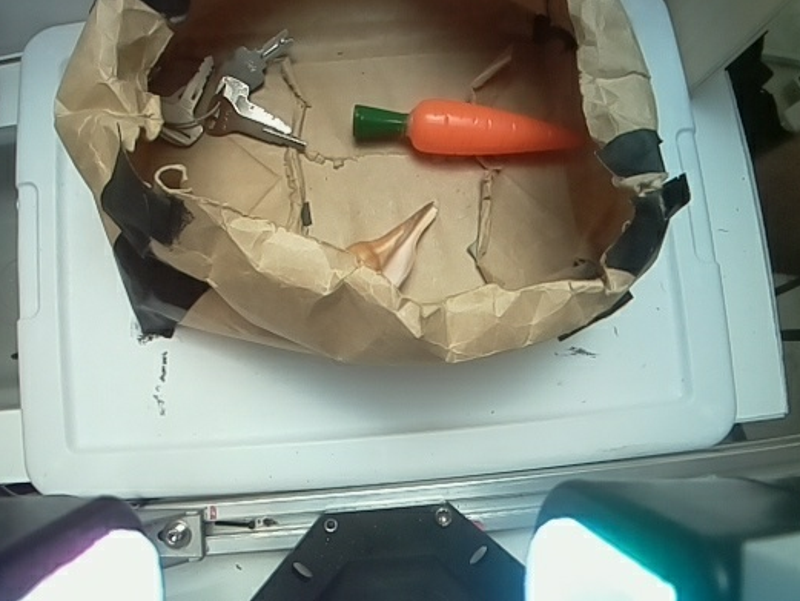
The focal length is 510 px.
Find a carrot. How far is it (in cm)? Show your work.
Pixel: (439, 126)
Opposite edges: (468, 103), (468, 154)
Span in pixels = 154 - 103 = 51 px
Actual span: about 2.7 cm
Distance = focal length * actual span / span in pixels = 510 * 2.7 / 51 = 27.0 cm
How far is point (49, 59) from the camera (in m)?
0.30
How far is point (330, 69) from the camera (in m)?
0.30
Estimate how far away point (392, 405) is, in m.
0.28
